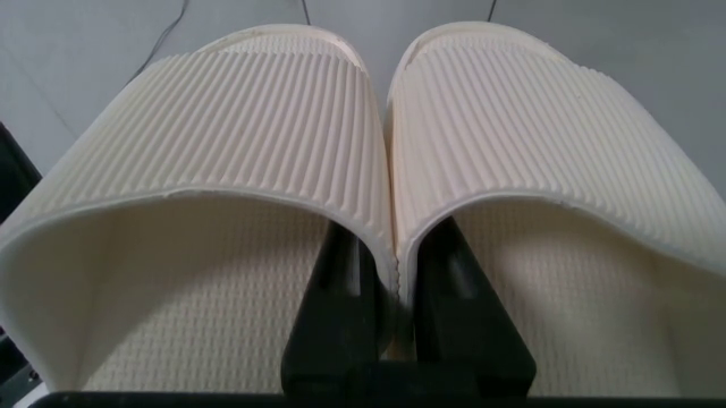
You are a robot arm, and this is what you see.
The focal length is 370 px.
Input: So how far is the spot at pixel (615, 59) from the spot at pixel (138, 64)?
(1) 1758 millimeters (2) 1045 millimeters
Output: 2
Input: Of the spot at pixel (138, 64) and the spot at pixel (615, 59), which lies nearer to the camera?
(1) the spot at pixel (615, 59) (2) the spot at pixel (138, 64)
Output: 1
